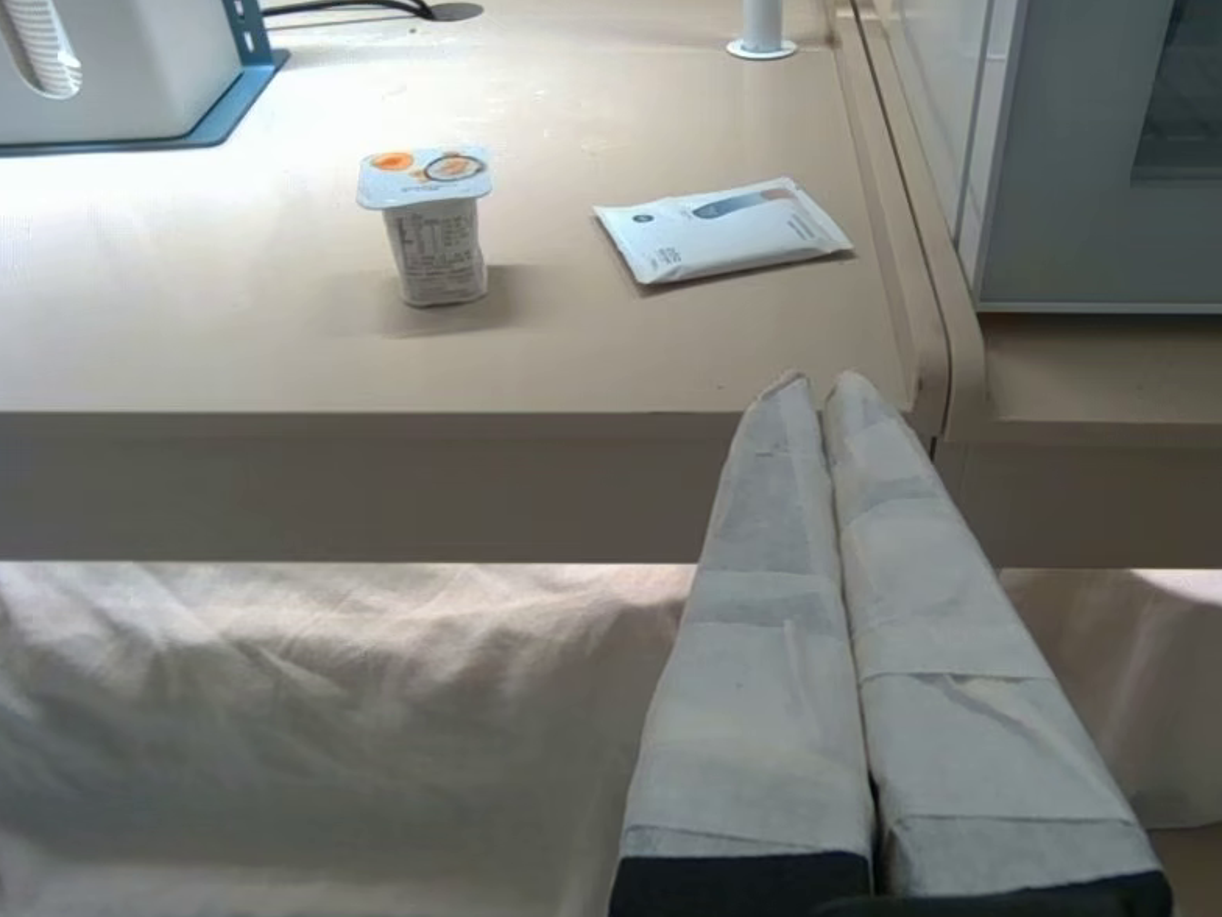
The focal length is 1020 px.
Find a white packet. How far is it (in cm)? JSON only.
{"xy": [748, 228], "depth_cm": 57.3}
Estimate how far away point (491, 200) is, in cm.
61.7
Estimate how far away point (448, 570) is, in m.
0.792
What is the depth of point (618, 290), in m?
0.532
